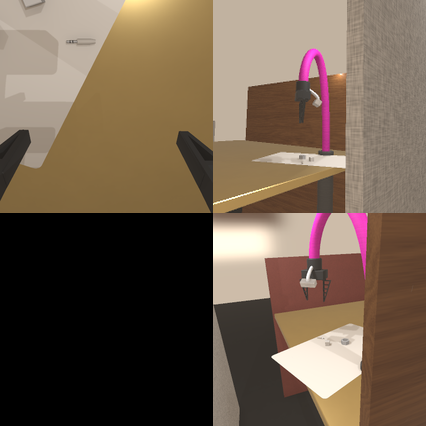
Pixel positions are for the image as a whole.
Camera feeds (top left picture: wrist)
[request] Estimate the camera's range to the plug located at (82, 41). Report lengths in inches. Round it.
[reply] about 9 inches
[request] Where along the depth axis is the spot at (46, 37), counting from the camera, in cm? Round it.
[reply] about 24 centimetres
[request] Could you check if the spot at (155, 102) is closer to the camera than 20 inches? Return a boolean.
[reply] true
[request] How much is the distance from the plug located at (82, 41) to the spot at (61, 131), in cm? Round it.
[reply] about 15 centimetres
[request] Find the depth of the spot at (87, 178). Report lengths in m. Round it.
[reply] about 0.37 metres
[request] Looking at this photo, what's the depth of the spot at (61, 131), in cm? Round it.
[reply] about 32 centimetres
